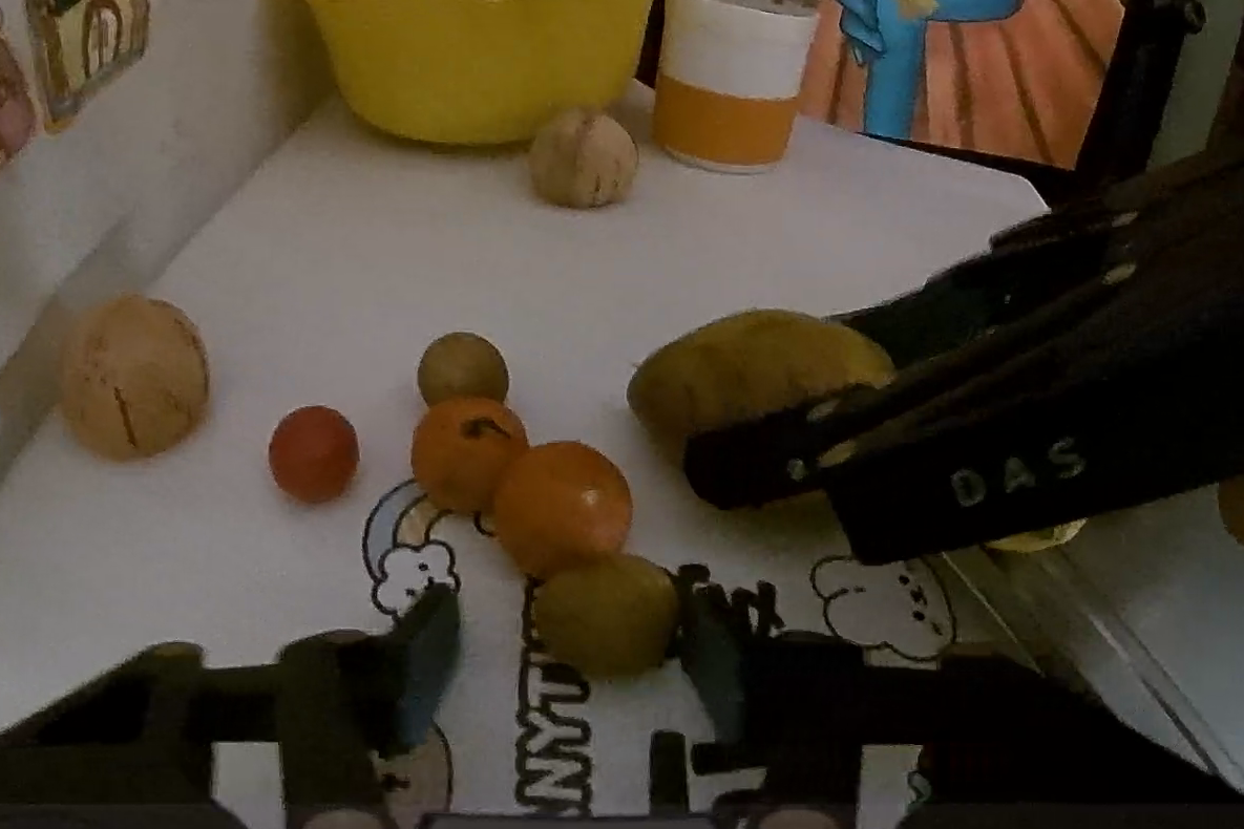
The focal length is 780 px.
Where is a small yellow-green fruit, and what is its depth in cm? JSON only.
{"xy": [606, 612], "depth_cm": 15.2}
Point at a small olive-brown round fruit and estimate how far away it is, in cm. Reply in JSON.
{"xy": [461, 370], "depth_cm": 20.5}
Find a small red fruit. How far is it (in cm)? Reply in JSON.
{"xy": [313, 452], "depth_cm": 18.5}
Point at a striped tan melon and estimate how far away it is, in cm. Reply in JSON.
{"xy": [134, 379], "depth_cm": 18.1}
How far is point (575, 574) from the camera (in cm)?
16.2
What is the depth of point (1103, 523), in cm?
20.6
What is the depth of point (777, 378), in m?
0.177
